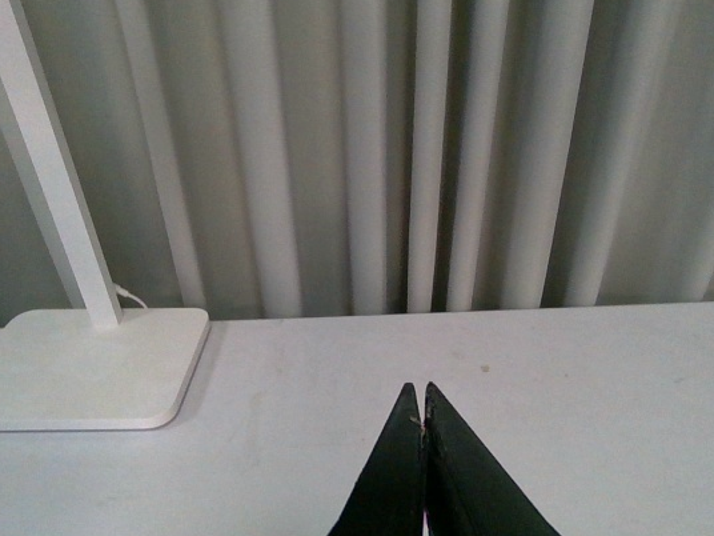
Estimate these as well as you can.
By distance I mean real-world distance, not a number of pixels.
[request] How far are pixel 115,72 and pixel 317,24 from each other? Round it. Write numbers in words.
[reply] twenty centimetres
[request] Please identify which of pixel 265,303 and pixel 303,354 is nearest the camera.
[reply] pixel 303,354
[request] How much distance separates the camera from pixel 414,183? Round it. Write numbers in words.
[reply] fifty-three centimetres
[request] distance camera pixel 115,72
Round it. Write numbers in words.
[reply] fifty centimetres
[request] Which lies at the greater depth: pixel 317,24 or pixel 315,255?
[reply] pixel 315,255
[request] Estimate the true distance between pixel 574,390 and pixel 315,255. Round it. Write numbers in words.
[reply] thirty-one centimetres
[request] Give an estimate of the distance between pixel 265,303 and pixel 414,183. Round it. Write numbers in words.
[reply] twenty-three centimetres
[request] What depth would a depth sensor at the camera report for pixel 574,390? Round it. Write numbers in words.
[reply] forty-nine centimetres
